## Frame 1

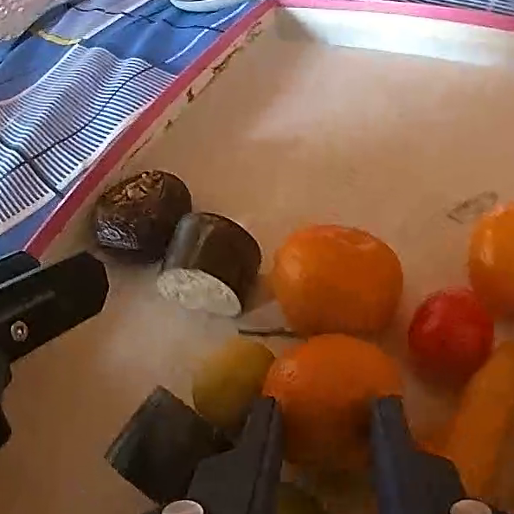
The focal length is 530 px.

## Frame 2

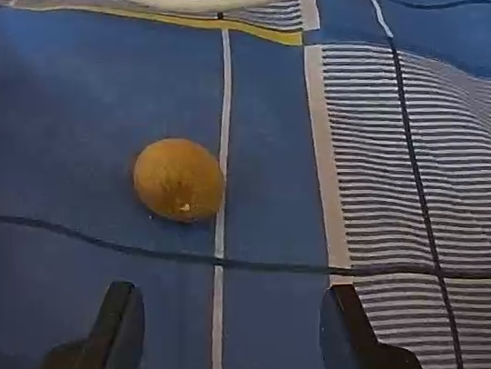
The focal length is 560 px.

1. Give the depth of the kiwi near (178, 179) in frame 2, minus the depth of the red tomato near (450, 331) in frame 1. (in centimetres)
2.8
